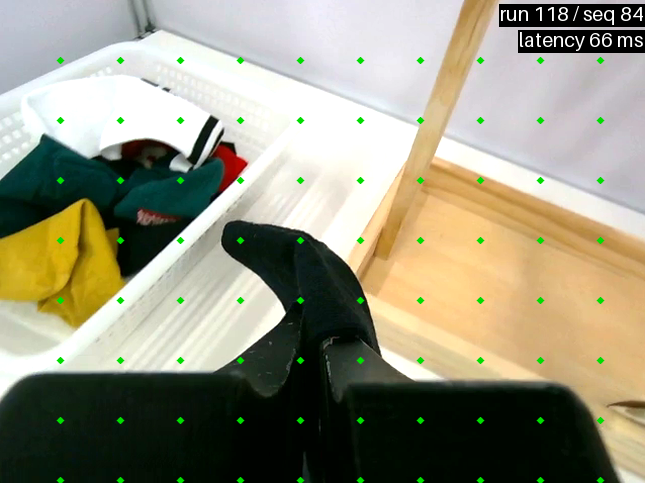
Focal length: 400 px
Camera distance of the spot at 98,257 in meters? Approx. 0.327 metres
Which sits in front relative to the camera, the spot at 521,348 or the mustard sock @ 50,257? The mustard sock @ 50,257
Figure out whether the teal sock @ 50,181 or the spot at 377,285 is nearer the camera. The teal sock @ 50,181
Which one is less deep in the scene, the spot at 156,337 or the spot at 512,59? The spot at 156,337
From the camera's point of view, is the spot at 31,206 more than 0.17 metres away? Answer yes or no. Yes
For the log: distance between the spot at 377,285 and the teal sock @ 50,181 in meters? Approx. 0.310 metres
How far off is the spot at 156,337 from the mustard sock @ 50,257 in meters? Approx. 0.111 metres
